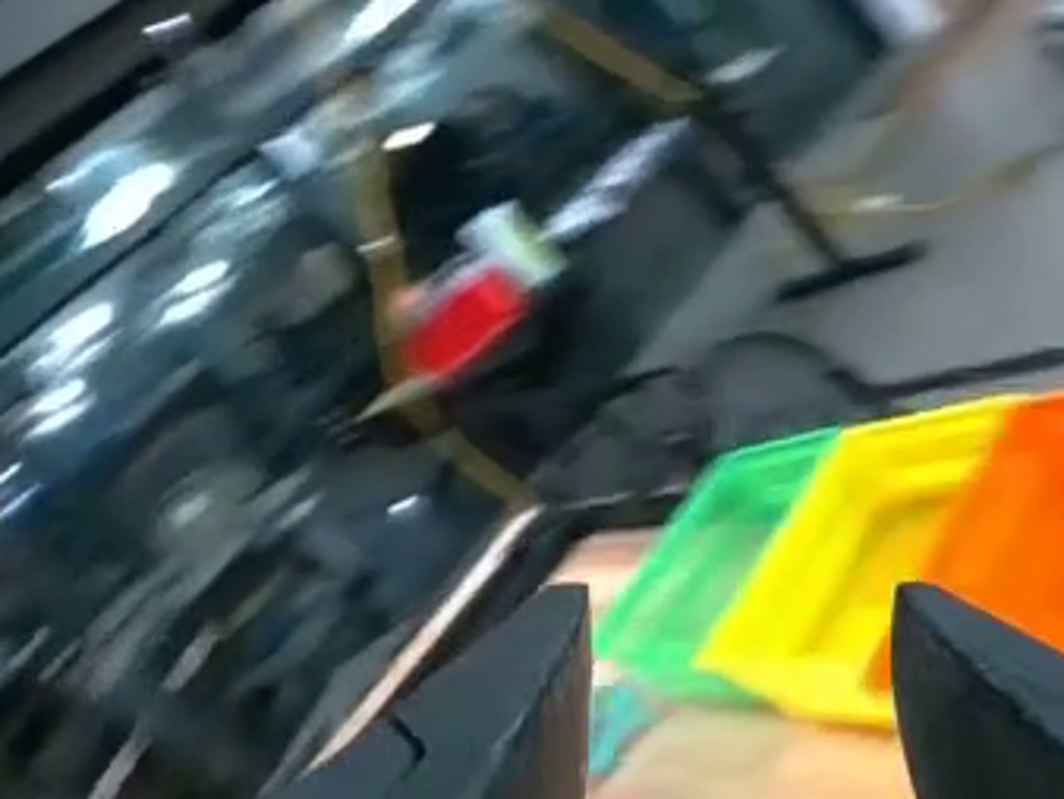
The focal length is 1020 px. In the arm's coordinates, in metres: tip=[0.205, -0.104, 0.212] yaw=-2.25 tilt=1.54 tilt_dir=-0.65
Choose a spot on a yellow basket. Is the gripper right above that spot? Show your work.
Yellow basket: at (914, 457)
Going straight down, the gripper lands: below the image
Offset right in the image ≈ -0.015 m
Offset up in the image ≈ 0.374 m
Image right, in the arm's axes = (cos(yaw), sin(yaw)) = (cos(-2.25), sin(-2.25)) = (-0.628, -0.778)
Image up, in the arm's axes = (-sin(yaw), cos(yaw)) = (0.778, -0.628)
Move = offset right × image right + offset up × image up = -0.015 × (-0.628, -0.778) + 0.374 × (0.778, -0.628) = (0.300, -0.223) m
New position = tip + move = (0.205, -0.104) + (0.300, -0.223) = (0.505, -0.327) m
Distance to move = √(0.300² + (-0.223)²) = 0.374 m
Lined up (within 0.02 m)? 0.374 ≥ 0.02, so no
